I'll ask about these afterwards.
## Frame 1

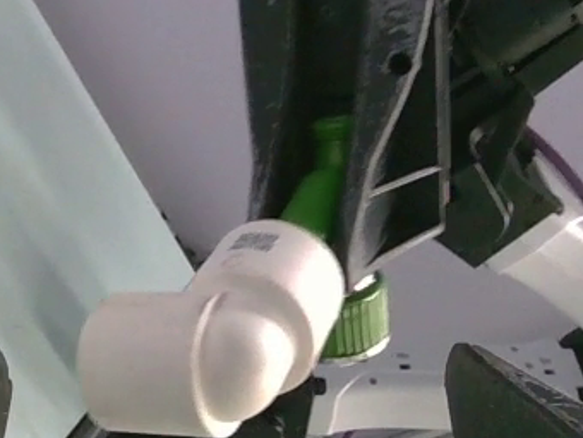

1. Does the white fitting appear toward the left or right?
left
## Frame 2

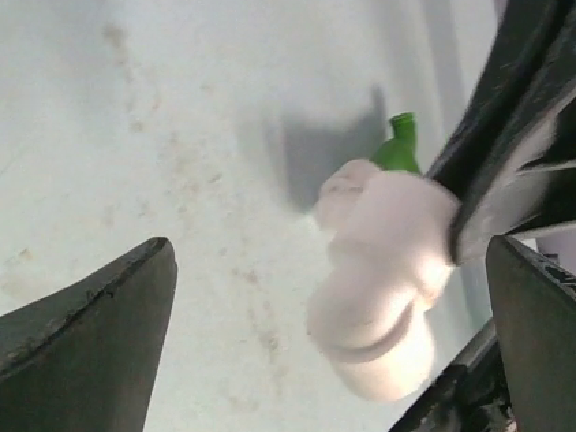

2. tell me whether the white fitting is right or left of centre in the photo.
right
